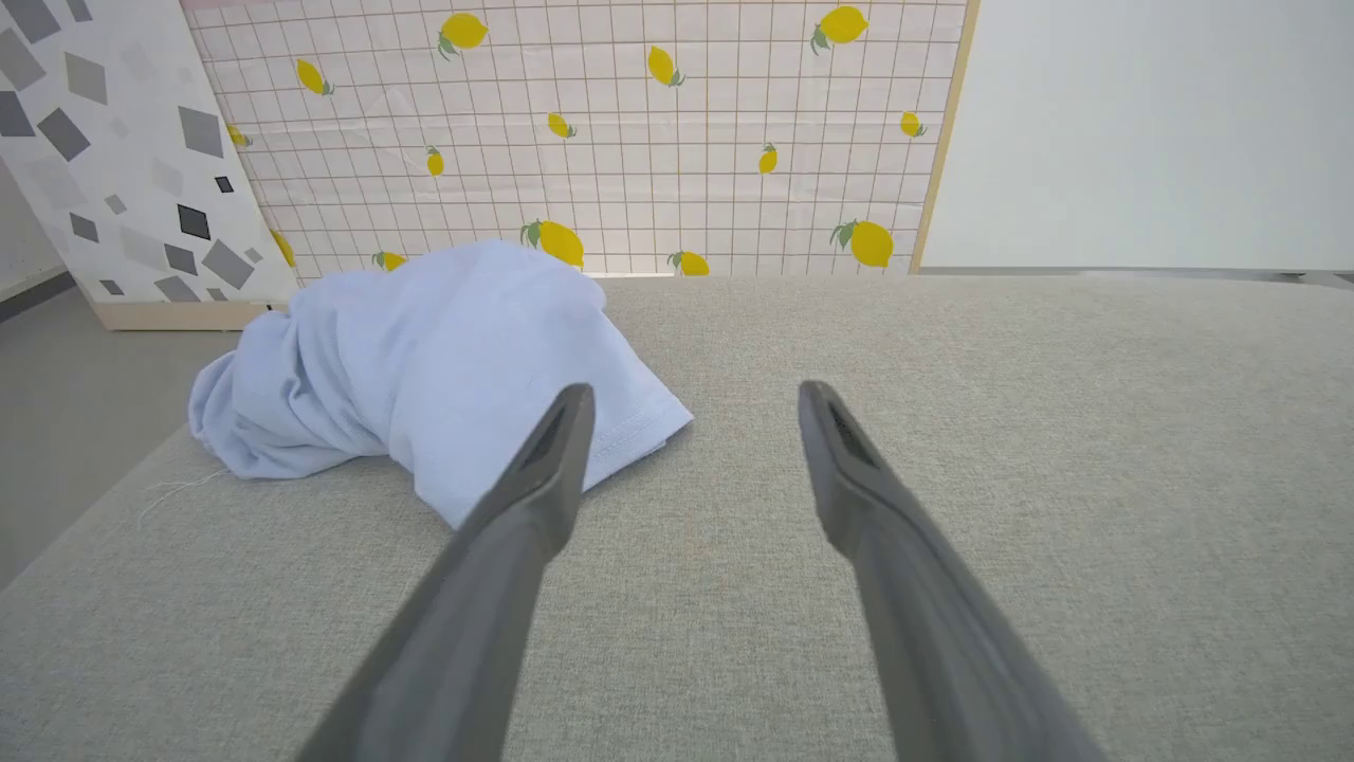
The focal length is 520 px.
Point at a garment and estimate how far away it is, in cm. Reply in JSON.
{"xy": [422, 361], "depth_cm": 25.8}
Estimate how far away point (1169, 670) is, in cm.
18.6
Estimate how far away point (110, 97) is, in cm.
87.1
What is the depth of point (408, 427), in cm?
23.9
